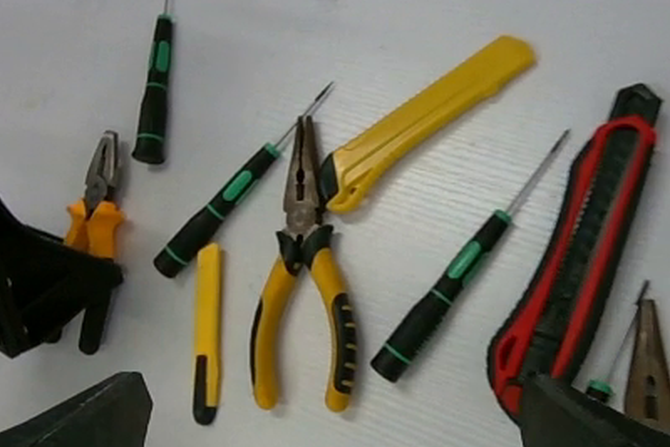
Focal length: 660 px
Can you tell me if the big yellow utility knife at [427, 114] is right or left of the red utility knife at [578, 256] in this shot?
A: right
B: left
-> B
The red utility knife at [578, 256] is the goal: which vertical direction on screen gets the big yellow utility knife at [427, 114] there?
A: up
B: down
-> B
Looking at this image, if the gripper moves 10 cm forward, will the fingertips travel beyond the big yellow utility knife at [427, 114]?
A: No
B: Yes
-> A
